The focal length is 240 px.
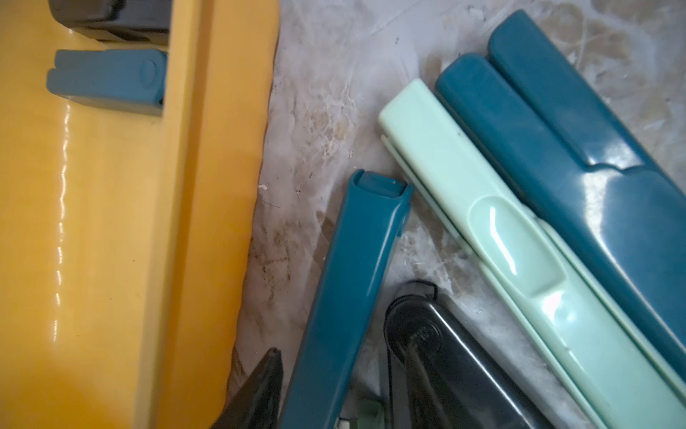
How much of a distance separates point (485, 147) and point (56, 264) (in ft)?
1.11

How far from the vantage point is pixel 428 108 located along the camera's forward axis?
86 millimetres

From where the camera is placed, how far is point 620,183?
74mm

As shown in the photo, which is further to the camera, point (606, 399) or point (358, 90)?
point (358, 90)

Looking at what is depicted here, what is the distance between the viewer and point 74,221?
20.5 centimetres

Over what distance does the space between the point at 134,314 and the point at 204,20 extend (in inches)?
7.90

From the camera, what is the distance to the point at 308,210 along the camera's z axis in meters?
0.14

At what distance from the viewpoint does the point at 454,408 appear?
0.06 metres

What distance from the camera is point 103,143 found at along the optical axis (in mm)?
189

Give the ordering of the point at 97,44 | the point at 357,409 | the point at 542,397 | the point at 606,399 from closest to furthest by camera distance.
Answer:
1. the point at 606,399
2. the point at 542,397
3. the point at 357,409
4. the point at 97,44

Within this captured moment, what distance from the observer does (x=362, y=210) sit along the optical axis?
98 millimetres

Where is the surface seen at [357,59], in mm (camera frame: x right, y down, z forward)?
(10, -81, 127)

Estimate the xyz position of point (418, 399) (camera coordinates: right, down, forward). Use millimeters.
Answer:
(24, 50, 73)

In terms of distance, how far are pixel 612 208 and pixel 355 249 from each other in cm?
8.3

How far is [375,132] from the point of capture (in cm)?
12.5

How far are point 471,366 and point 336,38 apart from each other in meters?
0.16

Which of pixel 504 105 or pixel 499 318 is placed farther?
pixel 499 318
